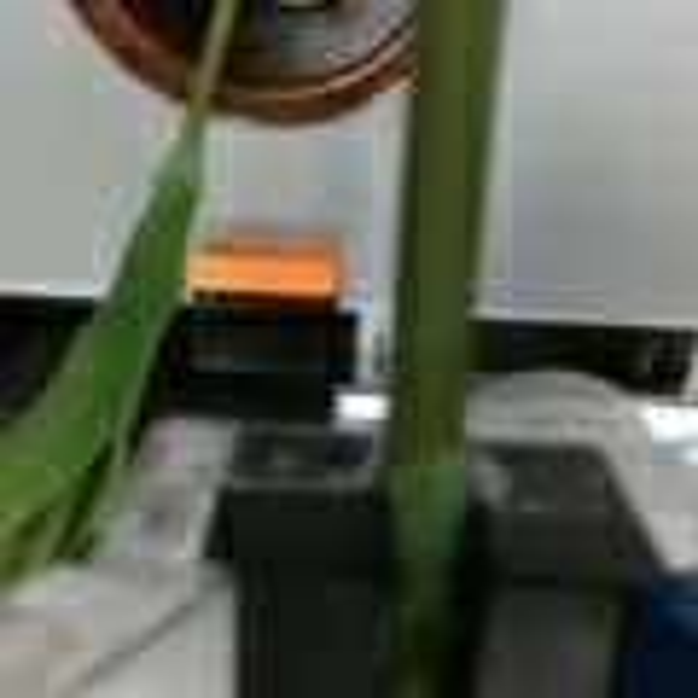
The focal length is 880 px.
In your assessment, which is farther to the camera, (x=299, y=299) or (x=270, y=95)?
(x=299, y=299)

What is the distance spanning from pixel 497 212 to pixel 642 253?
0.06 metres

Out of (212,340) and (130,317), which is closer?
(130,317)

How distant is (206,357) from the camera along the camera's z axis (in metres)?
0.36

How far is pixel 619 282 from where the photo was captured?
14.67 inches

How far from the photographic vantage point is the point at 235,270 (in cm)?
34.8

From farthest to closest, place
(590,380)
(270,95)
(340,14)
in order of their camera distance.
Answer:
(590,380), (340,14), (270,95)

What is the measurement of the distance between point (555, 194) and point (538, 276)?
3.6 centimetres

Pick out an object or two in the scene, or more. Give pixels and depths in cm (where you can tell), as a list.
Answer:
- stem (439, 264)
- broad leaf (107, 392): 14.7 cm

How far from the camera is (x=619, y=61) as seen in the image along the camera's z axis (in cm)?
32.7

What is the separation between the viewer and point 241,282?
350 mm

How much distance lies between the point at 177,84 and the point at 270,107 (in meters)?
0.02

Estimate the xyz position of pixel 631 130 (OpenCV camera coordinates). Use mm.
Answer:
(97, -94, 340)

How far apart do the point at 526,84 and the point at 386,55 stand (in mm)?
166

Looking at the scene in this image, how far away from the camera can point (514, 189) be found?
35.1 centimetres

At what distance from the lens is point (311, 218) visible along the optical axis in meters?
0.35

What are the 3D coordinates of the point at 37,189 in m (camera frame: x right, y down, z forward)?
(-0.131, -0.072, 0.343)

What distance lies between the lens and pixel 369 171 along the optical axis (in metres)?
0.35
